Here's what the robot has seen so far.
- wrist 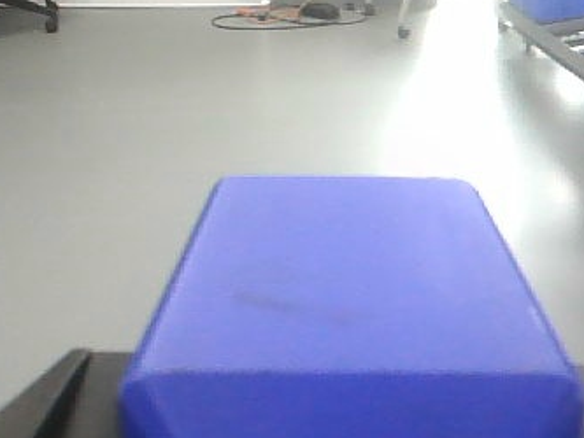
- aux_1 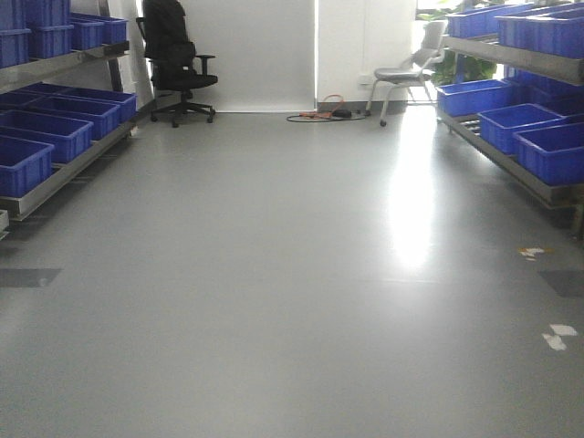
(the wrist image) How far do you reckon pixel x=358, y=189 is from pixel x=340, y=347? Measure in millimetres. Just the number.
49
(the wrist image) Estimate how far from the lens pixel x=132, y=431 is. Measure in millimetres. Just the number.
82
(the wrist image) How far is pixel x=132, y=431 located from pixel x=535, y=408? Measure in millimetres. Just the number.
37
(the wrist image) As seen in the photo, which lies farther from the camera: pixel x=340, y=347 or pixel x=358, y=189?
pixel x=358, y=189
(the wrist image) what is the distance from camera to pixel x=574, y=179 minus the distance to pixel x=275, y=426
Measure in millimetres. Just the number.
2513
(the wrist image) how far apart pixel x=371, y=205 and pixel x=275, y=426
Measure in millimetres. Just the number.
47
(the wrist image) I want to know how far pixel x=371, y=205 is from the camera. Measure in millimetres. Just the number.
118
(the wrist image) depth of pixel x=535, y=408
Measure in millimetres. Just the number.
79
